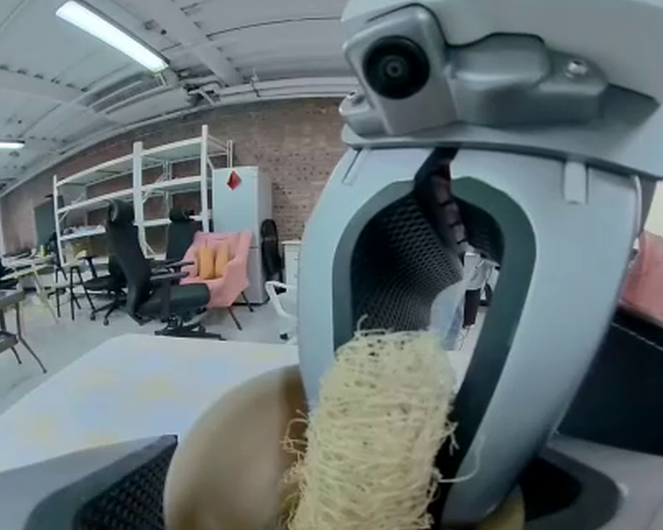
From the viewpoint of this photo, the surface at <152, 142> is 323.8 cm away.
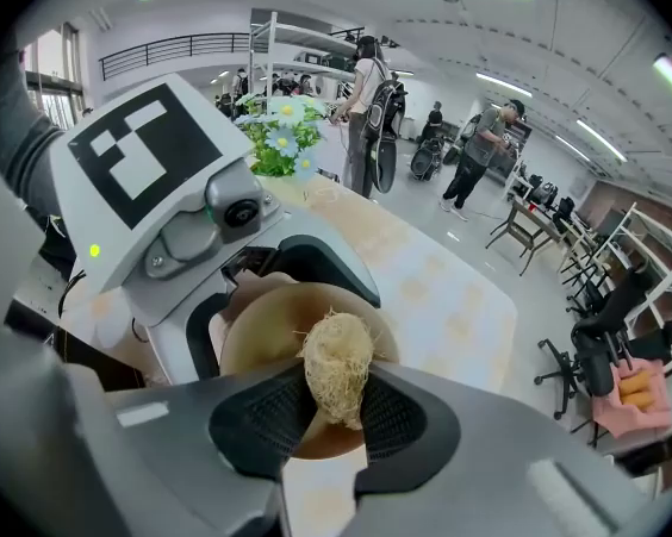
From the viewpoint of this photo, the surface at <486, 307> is 21.1 cm away.
